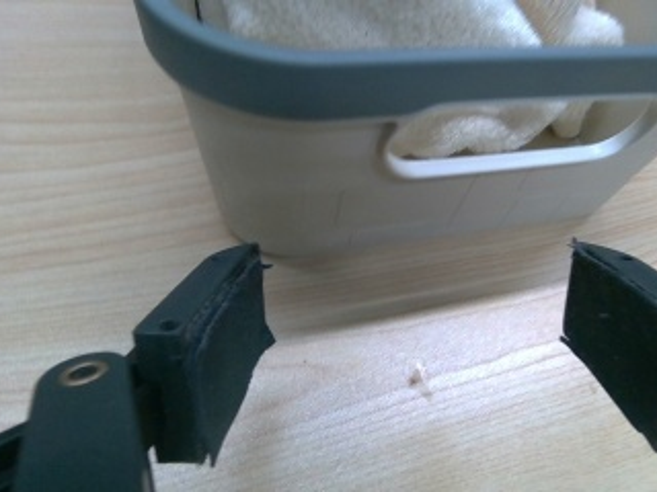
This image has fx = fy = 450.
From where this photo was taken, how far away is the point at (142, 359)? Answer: 69 mm
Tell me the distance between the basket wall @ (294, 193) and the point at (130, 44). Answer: 158 mm
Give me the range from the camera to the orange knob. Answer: The camera can't see the orange knob from here.
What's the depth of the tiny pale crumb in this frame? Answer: 149 mm
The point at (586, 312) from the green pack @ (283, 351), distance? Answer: I don't see any green pack in this image.
